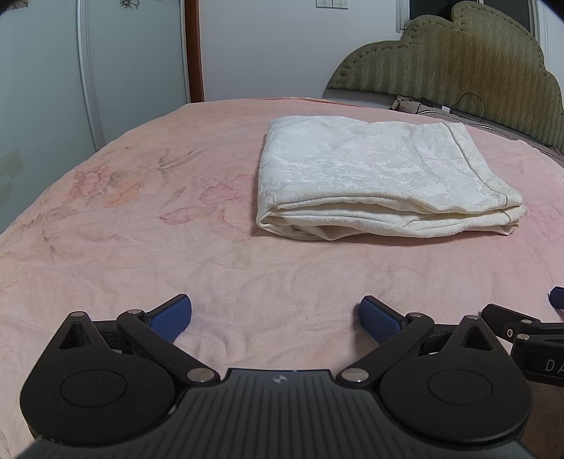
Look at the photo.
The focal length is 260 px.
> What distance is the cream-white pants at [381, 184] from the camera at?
7.9in.
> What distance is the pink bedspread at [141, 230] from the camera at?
7.9in.
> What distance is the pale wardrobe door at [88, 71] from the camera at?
23.9in.
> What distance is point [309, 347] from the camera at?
5.1in.
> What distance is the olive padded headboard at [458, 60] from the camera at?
38.1in.
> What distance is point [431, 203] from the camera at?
7.2in.
